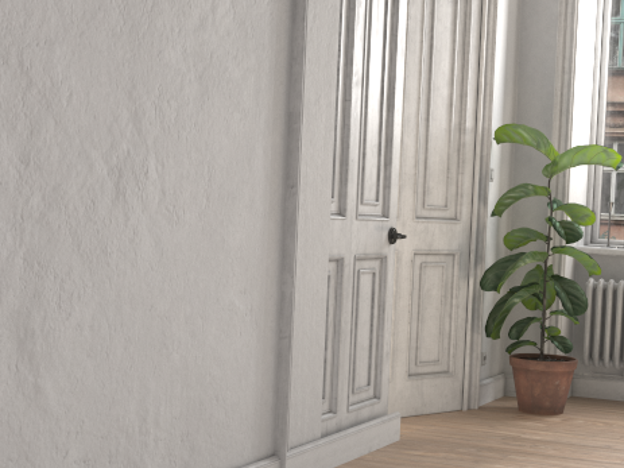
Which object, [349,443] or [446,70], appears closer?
[349,443]

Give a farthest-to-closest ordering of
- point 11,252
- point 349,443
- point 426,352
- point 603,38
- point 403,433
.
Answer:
point 603,38, point 426,352, point 403,433, point 349,443, point 11,252

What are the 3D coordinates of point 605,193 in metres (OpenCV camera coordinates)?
(1.89, -0.26, 7.55)

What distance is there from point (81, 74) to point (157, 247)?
2.12 feet

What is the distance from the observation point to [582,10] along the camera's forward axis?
7.21 metres

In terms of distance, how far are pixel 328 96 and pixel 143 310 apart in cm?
149

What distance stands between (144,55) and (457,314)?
332 centimetres

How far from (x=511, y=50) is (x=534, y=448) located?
262cm

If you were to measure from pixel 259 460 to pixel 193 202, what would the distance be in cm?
110

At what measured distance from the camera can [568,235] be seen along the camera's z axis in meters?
6.50

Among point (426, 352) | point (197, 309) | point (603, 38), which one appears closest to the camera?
point (197, 309)

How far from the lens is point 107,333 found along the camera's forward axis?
3644 millimetres

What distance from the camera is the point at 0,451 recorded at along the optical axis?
3.25 m

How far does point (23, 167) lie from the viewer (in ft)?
10.8

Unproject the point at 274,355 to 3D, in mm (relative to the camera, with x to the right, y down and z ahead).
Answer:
(-142, 466, 4607)

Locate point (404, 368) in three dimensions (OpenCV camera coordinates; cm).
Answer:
(50, 72, 638)

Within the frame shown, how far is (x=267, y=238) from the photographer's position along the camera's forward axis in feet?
14.8

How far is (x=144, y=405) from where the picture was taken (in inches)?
151

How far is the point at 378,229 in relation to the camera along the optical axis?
5507 mm

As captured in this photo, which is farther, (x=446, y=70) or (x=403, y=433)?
(x=446, y=70)

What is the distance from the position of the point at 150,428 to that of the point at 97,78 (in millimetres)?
1122

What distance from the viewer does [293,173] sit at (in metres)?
4.61

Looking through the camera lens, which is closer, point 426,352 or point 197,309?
point 197,309
